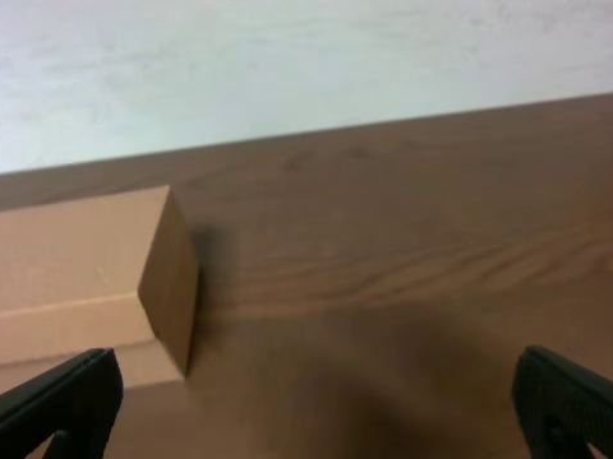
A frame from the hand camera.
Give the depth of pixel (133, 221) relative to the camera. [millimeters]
About 329 mm.
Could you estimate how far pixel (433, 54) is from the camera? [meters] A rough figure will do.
About 0.58 m.
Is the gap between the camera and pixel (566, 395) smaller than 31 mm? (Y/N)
N.
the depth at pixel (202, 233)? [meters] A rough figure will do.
About 0.48 m.
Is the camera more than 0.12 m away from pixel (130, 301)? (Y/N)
Y.
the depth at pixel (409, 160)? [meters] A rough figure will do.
About 0.55 m.
